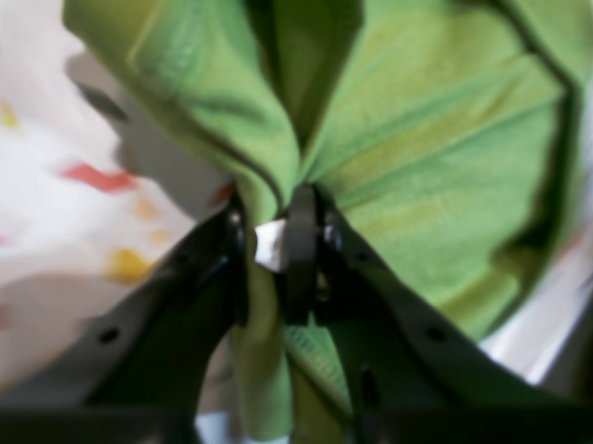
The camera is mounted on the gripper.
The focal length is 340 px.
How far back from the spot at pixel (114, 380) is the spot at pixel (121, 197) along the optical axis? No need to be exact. Approximately 4 cm.
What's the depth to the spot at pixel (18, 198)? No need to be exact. Approximately 8 cm.
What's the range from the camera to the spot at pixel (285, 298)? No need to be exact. Approximately 10 cm.
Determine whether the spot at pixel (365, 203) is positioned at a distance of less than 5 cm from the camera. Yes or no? No.
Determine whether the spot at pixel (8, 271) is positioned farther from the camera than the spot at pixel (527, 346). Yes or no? No.
